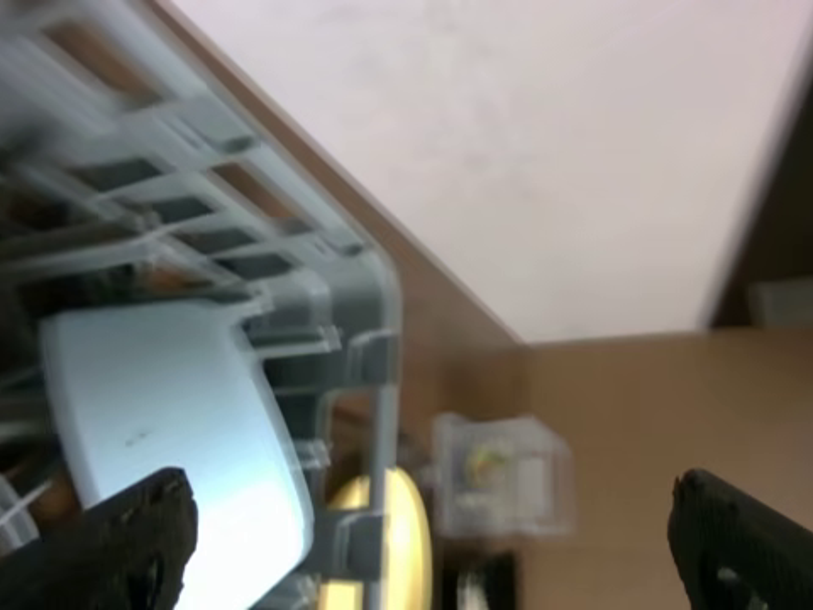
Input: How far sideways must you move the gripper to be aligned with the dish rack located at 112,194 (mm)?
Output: 134mm to the left.
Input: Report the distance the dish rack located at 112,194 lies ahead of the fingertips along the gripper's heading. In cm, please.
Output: About 15.9cm.
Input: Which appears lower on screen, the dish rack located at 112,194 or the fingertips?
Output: The fingertips.
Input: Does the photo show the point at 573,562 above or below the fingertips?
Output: Below.
